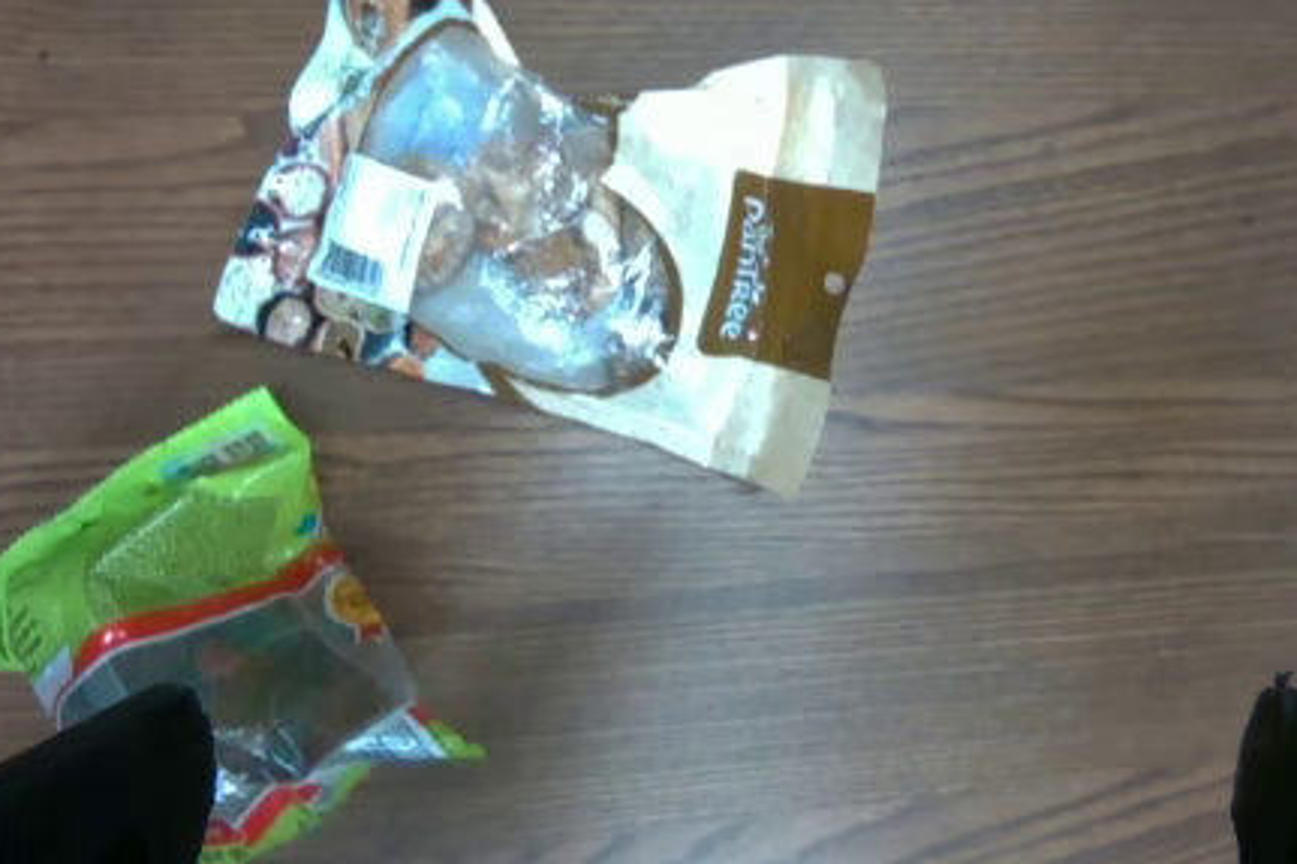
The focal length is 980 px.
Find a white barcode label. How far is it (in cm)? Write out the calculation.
Pixel: (362, 269)
Edges: (355, 297), (399, 172)
Size in pixels = √((399 - 355)² + (297 - 172)²) = 133 px
Actual size ≈ 4.7 cm
Distance from the camera = focal length × actual size / size in pixels = 980 × 4.7 / 133 = 34.6 cm
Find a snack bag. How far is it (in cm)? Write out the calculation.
Pixel: (576, 257)
Edges: (289, 113), (851, 291)
Size in pixels = √((851 - 289)² + (291 - 113)²) = 590 px
Actual size ≈ 21.5 cm
Distance from the camera = focal length × actual size / size in pixels = 980 × 21.5 / 590 = 35.7 cm
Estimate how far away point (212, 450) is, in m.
0.311
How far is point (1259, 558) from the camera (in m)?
0.421
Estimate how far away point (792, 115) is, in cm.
36.8
